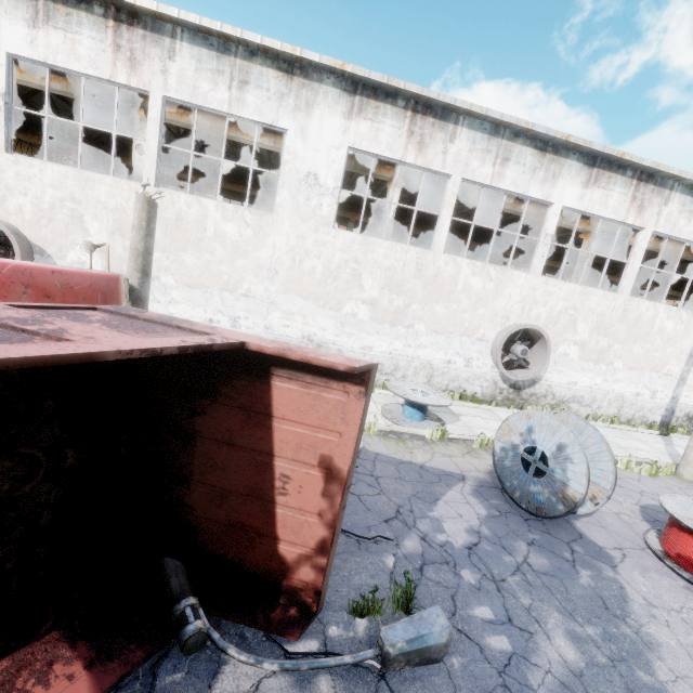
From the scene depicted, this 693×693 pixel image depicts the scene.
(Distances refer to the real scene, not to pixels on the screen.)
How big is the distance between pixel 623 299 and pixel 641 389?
4298 millimetres

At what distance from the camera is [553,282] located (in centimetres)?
1346

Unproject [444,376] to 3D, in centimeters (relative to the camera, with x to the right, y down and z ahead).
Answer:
(388, 118, 1372)

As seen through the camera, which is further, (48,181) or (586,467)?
(48,181)

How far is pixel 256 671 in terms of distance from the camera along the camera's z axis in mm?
3395

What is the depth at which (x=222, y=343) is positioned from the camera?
2.98 m

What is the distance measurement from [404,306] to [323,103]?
7.13 m

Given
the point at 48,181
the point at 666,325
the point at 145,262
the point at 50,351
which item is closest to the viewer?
the point at 50,351

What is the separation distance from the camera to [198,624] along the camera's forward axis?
136 inches

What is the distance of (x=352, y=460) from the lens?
3.62 m

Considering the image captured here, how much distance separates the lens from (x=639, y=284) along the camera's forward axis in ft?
102

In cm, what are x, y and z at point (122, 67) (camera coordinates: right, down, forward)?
(-650, -811, 1008)

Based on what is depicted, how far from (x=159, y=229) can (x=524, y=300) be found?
13.3 meters

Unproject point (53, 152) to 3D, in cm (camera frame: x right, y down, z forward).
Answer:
(-2153, -1429, 2547)

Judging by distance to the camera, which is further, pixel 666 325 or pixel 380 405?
pixel 666 325

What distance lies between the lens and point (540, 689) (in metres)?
3.79

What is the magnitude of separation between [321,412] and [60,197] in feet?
40.0

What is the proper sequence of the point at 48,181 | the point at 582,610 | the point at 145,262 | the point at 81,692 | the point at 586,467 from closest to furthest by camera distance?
the point at 81,692 → the point at 582,610 → the point at 586,467 → the point at 145,262 → the point at 48,181

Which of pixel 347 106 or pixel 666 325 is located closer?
pixel 347 106

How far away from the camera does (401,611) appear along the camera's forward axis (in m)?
4.26

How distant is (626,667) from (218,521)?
5261mm

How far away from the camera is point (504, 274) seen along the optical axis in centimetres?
1311

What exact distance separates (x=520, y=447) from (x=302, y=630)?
18.3 ft
